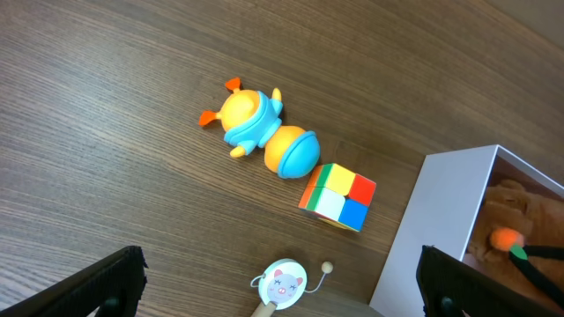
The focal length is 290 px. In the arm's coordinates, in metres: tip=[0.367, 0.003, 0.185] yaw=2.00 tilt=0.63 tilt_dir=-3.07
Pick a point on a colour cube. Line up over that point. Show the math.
Colour cube: pixel (339, 190)
Going straight down, the gripper lands at: (232, 217)
Gap right in the image ≈ 0.094 m
Gap up in the image ≈ 0.026 m
Image right, in the arm's axes = (cos(yaw), sin(yaw)) = (cos(2.00), sin(2.00)) = (-0.416, 0.909)
Image up, in the arm's axes = (-sin(yaw), cos(yaw)) = (-0.909, -0.416)
Move = gap right · image right + gap up · image up = 0.094 · (-0.416, 0.909) + 0.026 · (-0.909, -0.416) = (-0.063, 0.075) m
Target = tip + move = (0.367, 0.003) + (-0.063, 0.075) = (0.304, 0.078) m
Length of the move = √((-0.063)² + 0.075²) = 0.098 m
Already lined up (within 0.02 m)? 0.098 ≥ 0.02, so no
